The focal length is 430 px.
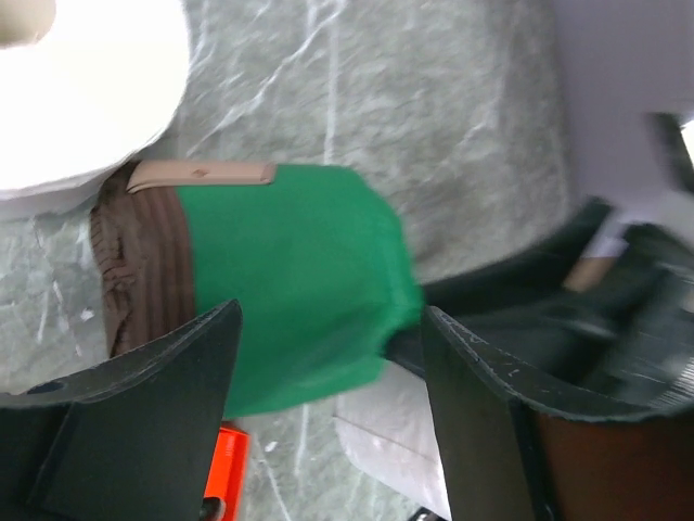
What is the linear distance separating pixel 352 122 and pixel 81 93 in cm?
22.5

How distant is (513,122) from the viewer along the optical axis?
47.8 cm

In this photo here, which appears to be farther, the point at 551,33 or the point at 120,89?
the point at 551,33

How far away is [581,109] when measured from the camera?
0.562 meters

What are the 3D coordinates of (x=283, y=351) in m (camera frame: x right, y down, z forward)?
(-0.025, 0.035, 0.168)

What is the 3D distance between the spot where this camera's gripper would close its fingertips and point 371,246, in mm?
48

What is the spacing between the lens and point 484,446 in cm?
8.2

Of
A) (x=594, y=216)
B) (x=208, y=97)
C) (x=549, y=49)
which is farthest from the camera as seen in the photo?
(x=549, y=49)

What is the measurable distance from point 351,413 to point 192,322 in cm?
20.7

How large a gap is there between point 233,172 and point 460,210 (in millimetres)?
288

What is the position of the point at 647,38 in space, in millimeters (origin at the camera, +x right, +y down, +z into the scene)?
(360, -267, 500)

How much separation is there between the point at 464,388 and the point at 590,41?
2.005ft

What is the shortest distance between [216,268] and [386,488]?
28.2 cm

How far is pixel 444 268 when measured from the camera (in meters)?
0.398

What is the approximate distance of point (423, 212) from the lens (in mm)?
378

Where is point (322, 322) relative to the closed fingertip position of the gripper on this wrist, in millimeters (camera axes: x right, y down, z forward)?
(-3, 7, 24)

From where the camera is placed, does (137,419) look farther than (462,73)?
No

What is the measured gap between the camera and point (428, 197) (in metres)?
0.384

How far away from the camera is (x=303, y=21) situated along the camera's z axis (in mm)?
297

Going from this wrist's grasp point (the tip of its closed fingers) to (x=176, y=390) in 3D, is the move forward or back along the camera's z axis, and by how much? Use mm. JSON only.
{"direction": "back", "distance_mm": 55}

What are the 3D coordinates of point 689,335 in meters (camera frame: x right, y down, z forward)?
(0.127, 0.027, 0.155)

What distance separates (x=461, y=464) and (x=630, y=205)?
1.956 feet

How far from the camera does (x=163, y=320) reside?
14.8cm

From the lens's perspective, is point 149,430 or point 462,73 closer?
point 149,430

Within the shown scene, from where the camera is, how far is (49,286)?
0.204 meters

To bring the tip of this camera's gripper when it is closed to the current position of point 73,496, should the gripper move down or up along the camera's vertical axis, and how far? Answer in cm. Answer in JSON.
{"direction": "down", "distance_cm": 1.8}

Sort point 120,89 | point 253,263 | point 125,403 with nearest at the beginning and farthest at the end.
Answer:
1. point 125,403
2. point 120,89
3. point 253,263
